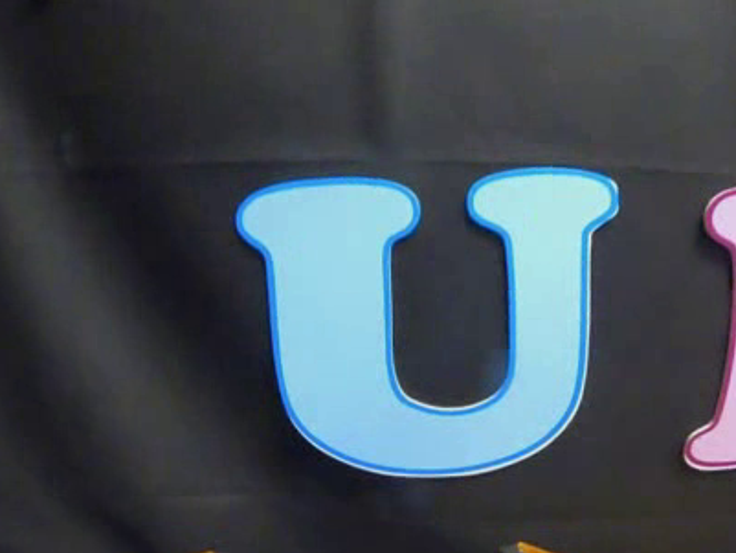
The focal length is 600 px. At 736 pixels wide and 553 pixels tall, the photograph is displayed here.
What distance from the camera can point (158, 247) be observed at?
0.55 metres

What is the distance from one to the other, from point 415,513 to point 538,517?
0.12 meters

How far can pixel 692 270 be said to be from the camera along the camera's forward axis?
1.533 feet

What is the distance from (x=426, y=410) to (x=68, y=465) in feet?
1.28

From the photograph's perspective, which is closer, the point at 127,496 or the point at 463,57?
the point at 463,57

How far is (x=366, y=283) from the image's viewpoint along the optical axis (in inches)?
20.55

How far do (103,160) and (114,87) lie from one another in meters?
0.09

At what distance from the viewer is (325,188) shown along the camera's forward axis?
52.1 cm

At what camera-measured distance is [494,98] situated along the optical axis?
0.49 metres

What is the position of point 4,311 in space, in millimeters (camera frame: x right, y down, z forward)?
(-390, 41, 543)

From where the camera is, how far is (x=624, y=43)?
454 mm

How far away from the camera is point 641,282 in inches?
18.80

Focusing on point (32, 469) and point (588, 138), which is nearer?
point (588, 138)

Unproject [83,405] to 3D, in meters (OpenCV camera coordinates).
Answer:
(-0.294, 0.150, 0.543)

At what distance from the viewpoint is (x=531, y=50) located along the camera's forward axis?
475mm

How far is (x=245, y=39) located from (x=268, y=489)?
1.628 feet

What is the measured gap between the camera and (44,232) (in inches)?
21.36

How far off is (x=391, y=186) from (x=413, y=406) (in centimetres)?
22.3

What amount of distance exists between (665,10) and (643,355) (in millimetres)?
361

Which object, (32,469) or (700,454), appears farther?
(32,469)

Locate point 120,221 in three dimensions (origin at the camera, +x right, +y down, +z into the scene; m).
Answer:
(-0.249, -0.064, 0.551)
